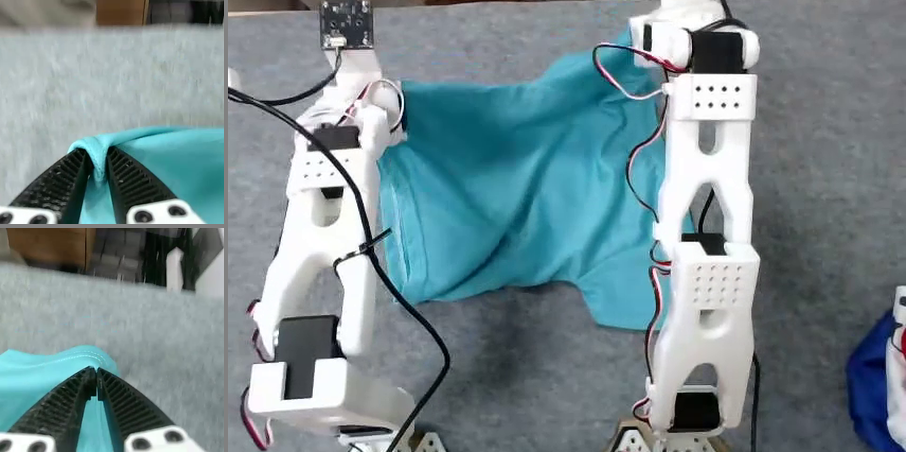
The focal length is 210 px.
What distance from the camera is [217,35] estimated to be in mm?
275

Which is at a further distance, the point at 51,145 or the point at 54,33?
the point at 54,33

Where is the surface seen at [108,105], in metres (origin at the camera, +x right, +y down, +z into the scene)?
(-0.004, -0.008, 0.245)

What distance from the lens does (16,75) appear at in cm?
27.0

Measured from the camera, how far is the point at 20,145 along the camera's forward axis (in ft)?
0.756

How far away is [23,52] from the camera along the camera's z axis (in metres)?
0.287

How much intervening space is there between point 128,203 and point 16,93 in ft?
0.725

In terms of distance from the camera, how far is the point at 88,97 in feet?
0.821

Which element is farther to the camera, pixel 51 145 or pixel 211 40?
pixel 211 40

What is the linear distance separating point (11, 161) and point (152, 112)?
0.160 metres

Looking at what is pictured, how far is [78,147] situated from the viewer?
126mm

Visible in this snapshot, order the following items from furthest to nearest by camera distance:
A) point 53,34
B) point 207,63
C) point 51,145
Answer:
point 53,34, point 207,63, point 51,145

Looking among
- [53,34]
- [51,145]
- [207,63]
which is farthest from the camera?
[53,34]

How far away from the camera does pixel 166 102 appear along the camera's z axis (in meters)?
0.242

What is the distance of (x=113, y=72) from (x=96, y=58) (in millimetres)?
31

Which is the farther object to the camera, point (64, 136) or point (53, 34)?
point (53, 34)

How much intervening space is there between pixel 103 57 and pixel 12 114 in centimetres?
13.0

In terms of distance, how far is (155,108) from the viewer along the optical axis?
240mm

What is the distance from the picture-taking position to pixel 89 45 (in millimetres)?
284

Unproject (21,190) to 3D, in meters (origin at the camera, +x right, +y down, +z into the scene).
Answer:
(-0.090, 0.078, 0.211)

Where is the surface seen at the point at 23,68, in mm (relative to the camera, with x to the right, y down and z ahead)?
(-114, -56, 274)

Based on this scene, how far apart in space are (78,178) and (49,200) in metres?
0.018
